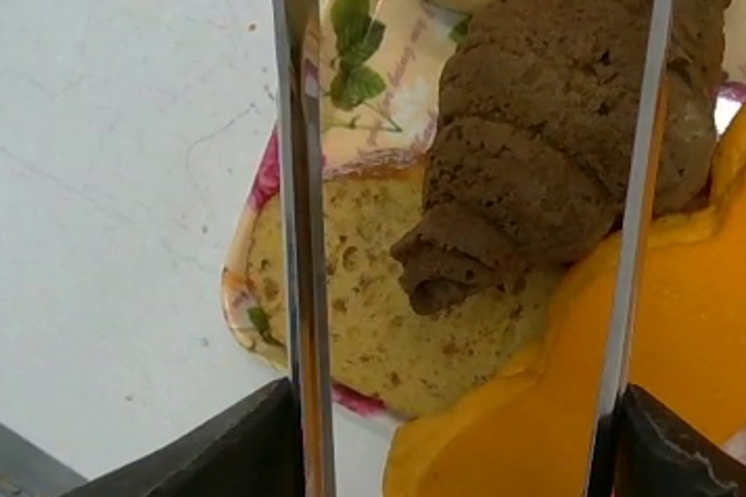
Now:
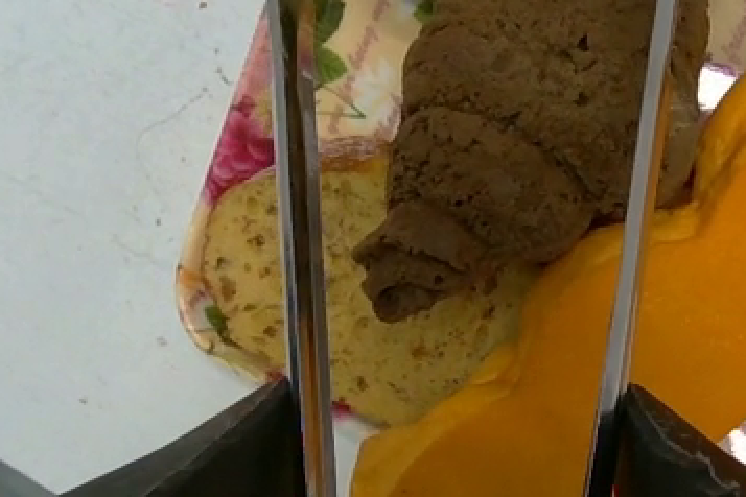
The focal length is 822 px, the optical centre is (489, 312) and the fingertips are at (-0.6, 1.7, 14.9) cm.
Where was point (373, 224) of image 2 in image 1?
[408, 227]
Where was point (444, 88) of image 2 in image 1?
[476, 100]
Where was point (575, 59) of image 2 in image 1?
[598, 72]
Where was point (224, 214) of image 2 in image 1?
[269, 219]
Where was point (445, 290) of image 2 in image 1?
[476, 285]
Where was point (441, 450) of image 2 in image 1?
[471, 436]
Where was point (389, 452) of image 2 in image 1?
[421, 438]
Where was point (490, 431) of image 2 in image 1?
[517, 419]
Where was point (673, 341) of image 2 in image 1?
[689, 337]
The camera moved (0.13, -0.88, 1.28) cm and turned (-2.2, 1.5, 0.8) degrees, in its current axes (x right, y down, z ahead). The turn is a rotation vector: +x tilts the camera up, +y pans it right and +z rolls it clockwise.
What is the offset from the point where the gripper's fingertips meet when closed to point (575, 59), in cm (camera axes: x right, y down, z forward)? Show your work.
Match in image 1: (598, 72)
Lens distortion: small
Corrected for the turn = (598, 72) rotated by (2.2, -1.5, -0.8) degrees = (574, 37)
Parallax in y = 37 - 59 = -22 px
Pixels from centre = 37 - 312 = -275 px
Depth = (focal length × move down - pixels from centre × move ahead) / parallax = (822 × (-0.88) - (-275) × 1.28) / (-22) = (-723.36 - (-352)) / (-22) = -371.36 / (-22) = 16.9 cm
Right of the camera = (x - centre x) × depth / focal length = (575 - 489) × 16.9 / 822 = 1.8 cm
Down from the camera = (y - centre y) × depth / focal length = (59 - 312) × 16.9 / 822 = -5.2 cm
Offset = (right, down, depth) - fingertips = (1.8, -5.2, 16.9) - (-0.6, 1.7, 14.9) = (2.4, -6.9, 2.0) cm
Is that point where the fingertips would close? no
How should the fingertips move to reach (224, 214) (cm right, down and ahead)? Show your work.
Match in image 1: (269, 219)
Lens distortion: small
Corrected for the turn = (269, 219) rotated by (2.2, -1.5, -0.8) degrees = (243, 189)
Parallax in y = 189 - 214 = -25 px
Pixels from centre = 189 - 312 = -123 px
Depth = (focal length × move down - pixels from centre × move ahead) / parallax = (822 × (-0.88) - (-123) × 1.28) / (-25) = (-723.36 - (-157.44)) / (-25) = -565.92 / (-25) = 22.6 cm
Right of the camera = (x - centre x) × depth / focal length = (224 - 489) × 22.6 / 822 = -7.3 cm
Down from the camera = (y - centre y) × depth / focal length = (214 - 312) × 22.6 / 822 = -2.7 cm
Offset = (right, down, depth) - fingertips = (-7.3, -2.7, 22.6) - (-0.6, 1.7, 14.9) = (-6.7, -4.4, 7.7) cm
Is that point where the fingertips would close? no
